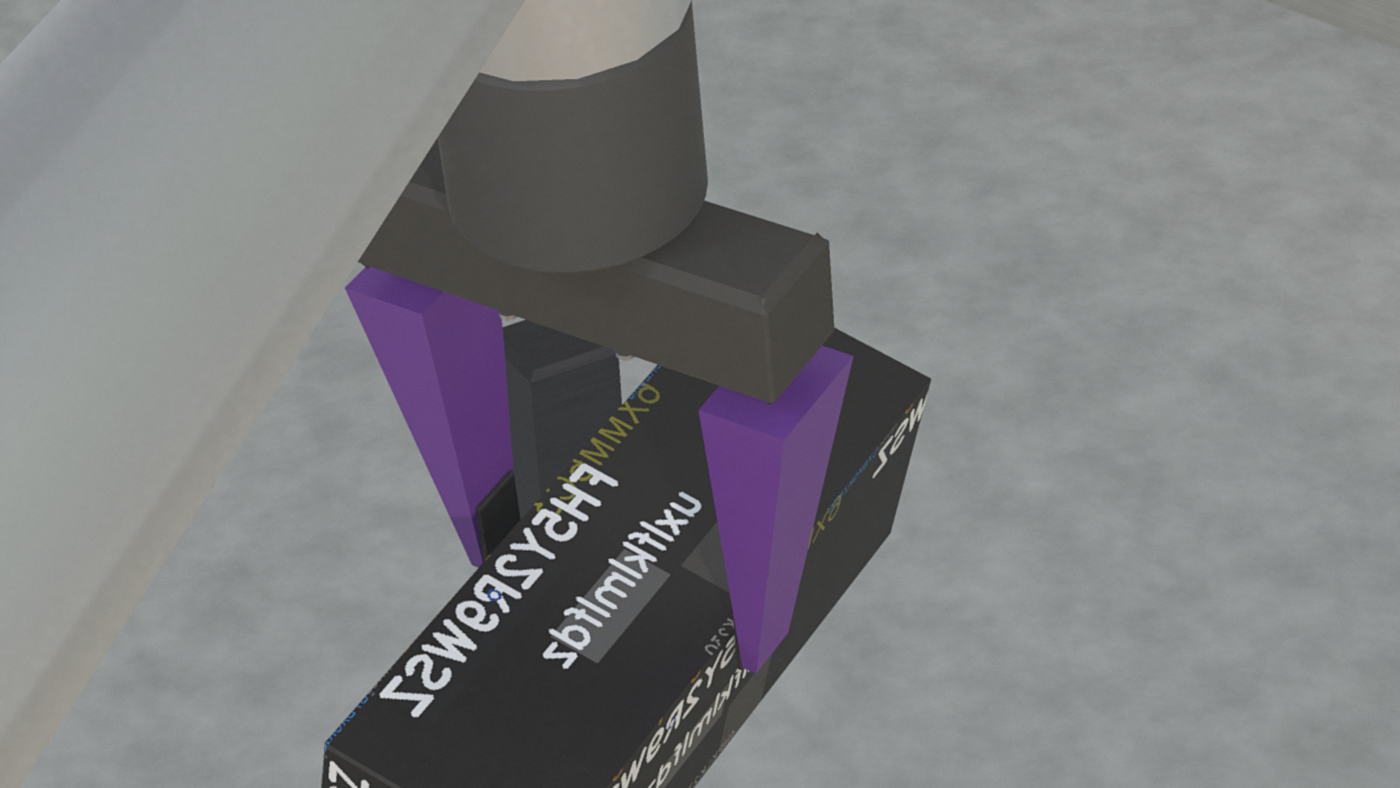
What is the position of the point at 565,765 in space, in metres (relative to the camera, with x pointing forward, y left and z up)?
(0.861, 0.033, -0.091)

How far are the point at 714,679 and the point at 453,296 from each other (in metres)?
0.12

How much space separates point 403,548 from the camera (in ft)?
9.49

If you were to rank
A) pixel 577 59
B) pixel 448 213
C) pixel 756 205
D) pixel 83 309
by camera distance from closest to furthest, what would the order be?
pixel 83 309, pixel 577 59, pixel 448 213, pixel 756 205

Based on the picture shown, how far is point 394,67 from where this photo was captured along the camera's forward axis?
0.57 meters

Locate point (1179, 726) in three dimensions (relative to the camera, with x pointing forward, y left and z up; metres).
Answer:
(2.651, -0.363, -0.252)

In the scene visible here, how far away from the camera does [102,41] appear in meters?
0.53

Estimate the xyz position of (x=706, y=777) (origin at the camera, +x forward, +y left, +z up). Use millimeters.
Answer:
(2626, -5, -288)

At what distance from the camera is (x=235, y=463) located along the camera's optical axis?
9.873ft

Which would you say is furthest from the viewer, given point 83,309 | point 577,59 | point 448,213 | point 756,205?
point 756,205

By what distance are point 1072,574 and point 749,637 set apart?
1.95 metres

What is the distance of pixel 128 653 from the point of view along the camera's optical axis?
278.8 centimetres

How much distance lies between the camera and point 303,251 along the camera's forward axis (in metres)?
0.53

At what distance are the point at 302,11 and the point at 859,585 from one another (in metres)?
2.29

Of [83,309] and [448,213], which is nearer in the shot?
[83,309]

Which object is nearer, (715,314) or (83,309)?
(83,309)

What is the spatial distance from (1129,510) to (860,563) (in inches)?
75.61

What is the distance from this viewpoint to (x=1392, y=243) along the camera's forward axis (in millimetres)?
3227

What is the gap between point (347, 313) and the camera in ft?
10.53

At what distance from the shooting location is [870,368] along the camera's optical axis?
962 millimetres

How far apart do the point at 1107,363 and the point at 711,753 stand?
2169 millimetres

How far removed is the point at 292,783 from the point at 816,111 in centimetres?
110.9
